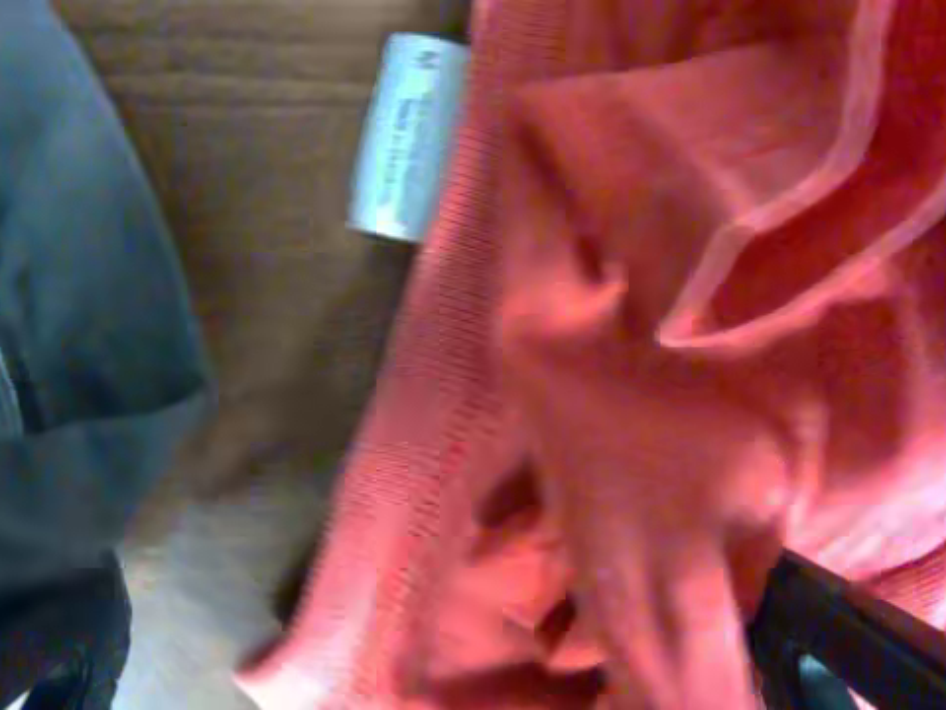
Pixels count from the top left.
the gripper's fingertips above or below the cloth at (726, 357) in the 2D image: Below
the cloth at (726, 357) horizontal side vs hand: Right
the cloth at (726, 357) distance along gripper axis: 15 millimeters
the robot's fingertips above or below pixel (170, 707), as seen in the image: Above
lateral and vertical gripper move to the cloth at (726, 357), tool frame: Right 43 millimeters / up 30 millimeters
